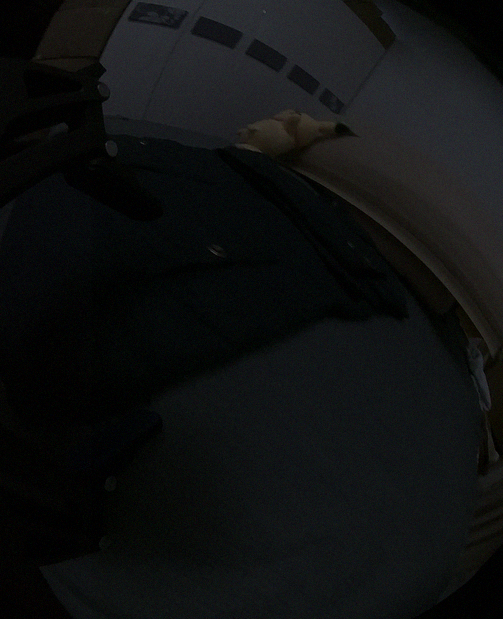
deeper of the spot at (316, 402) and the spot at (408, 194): The spot at (408, 194).
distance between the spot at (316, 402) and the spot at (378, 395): 9.9 cm.
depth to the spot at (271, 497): 10.6 cm.
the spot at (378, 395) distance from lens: 20.2 cm.
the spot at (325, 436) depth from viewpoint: 14.7 cm.
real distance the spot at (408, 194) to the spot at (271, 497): 79.9 cm.
